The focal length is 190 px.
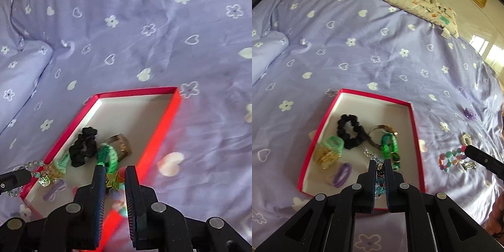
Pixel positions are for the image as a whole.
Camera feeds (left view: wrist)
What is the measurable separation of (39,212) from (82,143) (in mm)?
157

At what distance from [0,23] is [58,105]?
64.5 cm

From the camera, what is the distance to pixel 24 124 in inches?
22.51

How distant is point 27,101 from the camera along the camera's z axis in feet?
2.278

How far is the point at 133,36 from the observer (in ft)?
1.704

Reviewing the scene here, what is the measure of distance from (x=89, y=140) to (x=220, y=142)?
224 millimetres

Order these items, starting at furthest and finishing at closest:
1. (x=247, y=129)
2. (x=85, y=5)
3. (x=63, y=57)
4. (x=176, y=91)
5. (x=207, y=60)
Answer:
(x=63, y=57) → (x=85, y=5) → (x=207, y=60) → (x=176, y=91) → (x=247, y=129)

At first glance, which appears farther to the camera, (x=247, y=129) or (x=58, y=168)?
(x=58, y=168)

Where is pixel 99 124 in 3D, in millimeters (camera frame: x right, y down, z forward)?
(-55, -2, 401)

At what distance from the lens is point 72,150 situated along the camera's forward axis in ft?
1.142

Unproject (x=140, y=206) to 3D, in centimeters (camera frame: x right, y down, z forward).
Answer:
(0.7, 3.6, 8.1)

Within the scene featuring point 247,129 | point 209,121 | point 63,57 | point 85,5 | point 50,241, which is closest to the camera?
point 50,241

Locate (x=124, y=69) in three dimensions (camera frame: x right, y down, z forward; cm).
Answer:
(-0.3, -14.9, 49.3)

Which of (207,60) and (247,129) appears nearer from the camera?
(247,129)

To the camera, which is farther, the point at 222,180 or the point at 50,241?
the point at 222,180

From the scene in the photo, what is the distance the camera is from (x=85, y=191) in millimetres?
94

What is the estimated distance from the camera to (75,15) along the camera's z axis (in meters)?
0.580

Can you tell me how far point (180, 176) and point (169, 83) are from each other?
0.704 feet

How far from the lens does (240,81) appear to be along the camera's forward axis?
10.82 inches

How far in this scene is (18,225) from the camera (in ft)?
0.203

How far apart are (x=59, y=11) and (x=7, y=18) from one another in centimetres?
38.1

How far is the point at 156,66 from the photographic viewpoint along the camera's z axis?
43.4cm

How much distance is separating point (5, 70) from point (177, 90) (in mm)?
684
